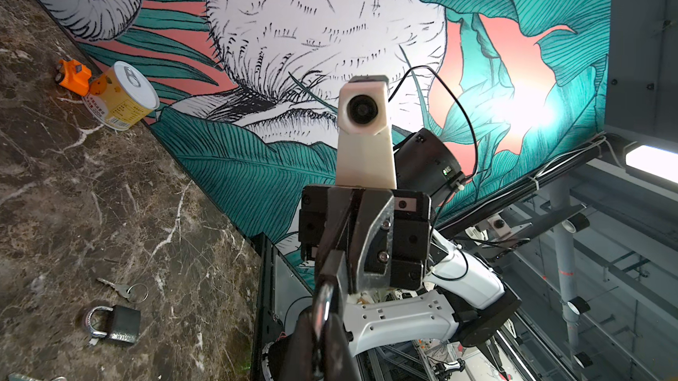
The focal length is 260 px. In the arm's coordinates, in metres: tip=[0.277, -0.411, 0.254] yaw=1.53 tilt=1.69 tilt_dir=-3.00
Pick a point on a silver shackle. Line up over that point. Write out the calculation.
Silver shackle: pixel (324, 304)
Going straight down, the gripper lands: below the picture
Error right in the picture ≈ -0.007 m
Error up in the picture ≈ 0.000 m
Picture right, in the arm's axes = (cos(yaw), sin(yaw)) = (cos(1.53), sin(1.53)) = (0.041, 0.999)
Picture up, in the arm's axes = (-sin(yaw), cos(yaw)) = (-0.999, 0.041)
Move = error right × picture right + error up × picture up = -0.007 × (0.041, 0.999) + 0.000 × (-0.999, 0.041) = (0.000, -0.007) m
Goal = tip + move = (0.277, -0.411) + (0.000, -0.007) = (0.277, -0.418) m
Length of the move = √(0.000² + (-0.007)²) = 0.007 m
Already lined up (within 0.02 m)? 0.007 < 0.02, so yes
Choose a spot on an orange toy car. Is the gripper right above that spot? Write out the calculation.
Orange toy car: pixel (73, 76)
Going straight down, the gripper lands: below the picture
Error right in the picture ≈ -0.272 m
Error up in the picture ≈ 0.293 m
Picture right, in the arm's axes = (cos(yaw), sin(yaw)) = (cos(1.53), sin(1.53)) = (0.041, 0.999)
Picture up, in the arm's axes = (-sin(yaw), cos(yaw)) = (-0.999, 0.041)
Move = error right × picture right + error up × picture up = -0.272 × (0.041, 0.999) + 0.293 × (-0.999, 0.041) = (-0.304, -0.260) m
Goal = tip + move = (0.277, -0.411) + (-0.304, -0.260) = (-0.027, -0.671) m
Length of the move = √((-0.304)² + (-0.260)²) = 0.400 m
Lined up (within 0.02 m)? 0.400 ≥ 0.02, so no
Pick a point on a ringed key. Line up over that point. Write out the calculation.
Ringed key: pixel (125, 290)
Going straight down, the gripper lands: below the picture
Error right in the picture ≈ -0.025 m
Error up in the picture ≈ 0.178 m
Picture right, in the arm's axes = (cos(yaw), sin(yaw)) = (cos(1.53), sin(1.53)) = (0.041, 0.999)
Picture up, in the arm's axes = (-sin(yaw), cos(yaw)) = (-0.999, 0.041)
Move = error right × picture right + error up × picture up = -0.025 × (0.041, 0.999) + 0.178 × (-0.999, 0.041) = (-0.179, -0.018) m
Goal = tip + move = (0.277, -0.411) + (-0.179, -0.018) = (0.098, -0.429) m
Length of the move = √((-0.179)² + (-0.018)²) = 0.180 m
Already lined up (within 0.02 m)? 0.180 ≥ 0.02, so no
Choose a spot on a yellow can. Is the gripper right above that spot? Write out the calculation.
Yellow can: pixel (124, 96)
Going straight down, the gripper lands: below the picture
Error right in the picture ≈ -0.224 m
Error up in the picture ≈ 0.309 m
Picture right, in the arm's axes = (cos(yaw), sin(yaw)) = (cos(1.53), sin(1.53)) = (0.041, 0.999)
Picture up, in the arm's axes = (-sin(yaw), cos(yaw)) = (-0.999, 0.041)
Move = error right × picture right + error up × picture up = -0.224 × (0.041, 0.999) + 0.309 × (-0.999, 0.041) = (-0.318, -0.211) m
Goal = tip + move = (0.277, -0.411) + (-0.318, -0.211) = (-0.041, -0.622) m
Length of the move = √((-0.318)² + (-0.211)²) = 0.382 m
Lined up (within 0.02 m)? 0.382 ≥ 0.02, so no
